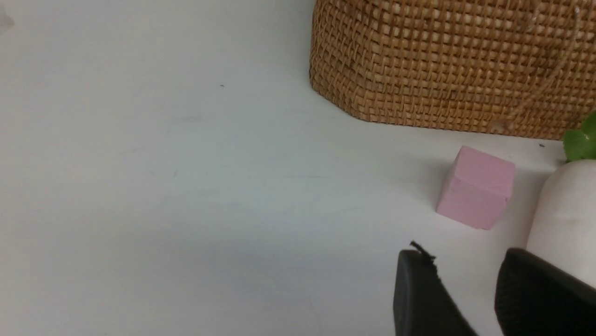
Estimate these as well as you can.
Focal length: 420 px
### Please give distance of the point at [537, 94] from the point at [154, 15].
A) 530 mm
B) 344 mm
B

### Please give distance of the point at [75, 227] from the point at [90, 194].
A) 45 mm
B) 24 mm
B

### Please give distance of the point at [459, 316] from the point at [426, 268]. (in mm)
18 mm

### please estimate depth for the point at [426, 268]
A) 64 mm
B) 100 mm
B

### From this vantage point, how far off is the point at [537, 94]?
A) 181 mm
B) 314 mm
B

